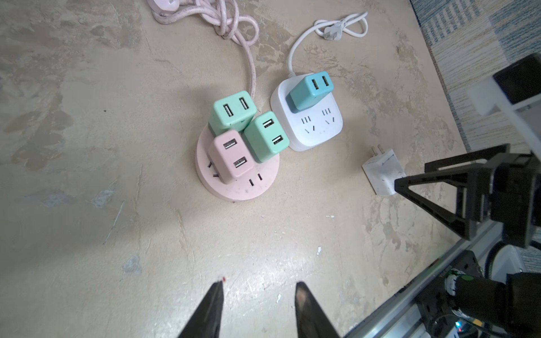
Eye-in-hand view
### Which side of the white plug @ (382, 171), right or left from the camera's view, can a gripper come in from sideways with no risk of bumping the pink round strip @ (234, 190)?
right

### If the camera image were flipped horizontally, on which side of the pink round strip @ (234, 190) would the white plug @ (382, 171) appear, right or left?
left

